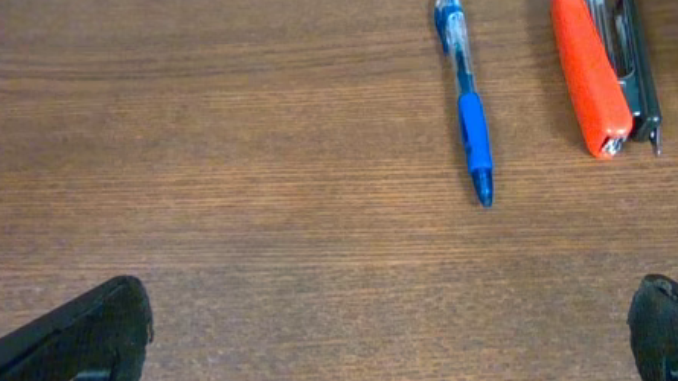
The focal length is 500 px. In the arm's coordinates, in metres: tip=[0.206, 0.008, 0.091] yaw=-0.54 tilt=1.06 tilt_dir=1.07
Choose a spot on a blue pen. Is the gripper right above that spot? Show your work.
Blue pen: at (450, 17)
Going straight down, the gripper lands at: (410, 377)
Error right in the image ≈ 0.024 m
Error up in the image ≈ 0.176 m
Image right, in the arm's axes = (cos(yaw), sin(yaw)) = (cos(-0.54), sin(-0.54)) = (0.858, -0.514)
Image up, in the arm's axes = (-sin(yaw), cos(yaw)) = (0.514, 0.858)
Move = error right * image right + error up * image up = 0.024 * (0.858, -0.514) + 0.176 * (0.514, 0.858) = (0.111, 0.139) m
New position = tip + move = (0.206, 0.008) + (0.111, 0.139) = (0.317, 0.147) m
Distance to move = sqrt(0.111^2 + 0.139^2) = 0.178 m
Lined up (within 0.02 m)? 0.178 >= 0.02, so no
